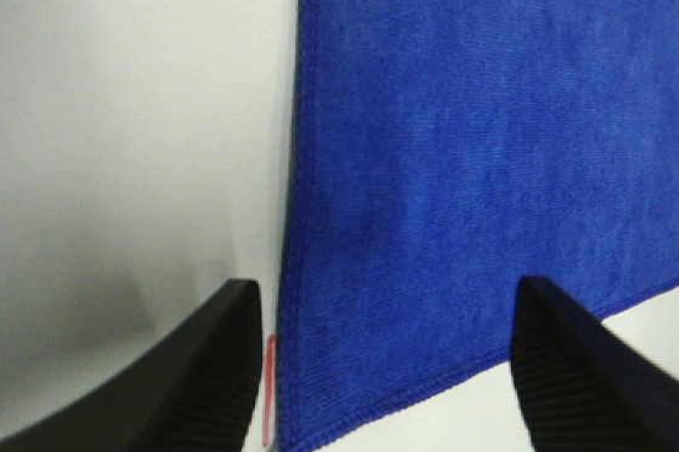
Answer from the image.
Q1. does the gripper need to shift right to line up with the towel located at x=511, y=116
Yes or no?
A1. Yes.

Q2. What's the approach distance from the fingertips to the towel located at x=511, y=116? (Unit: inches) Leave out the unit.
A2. 3.7

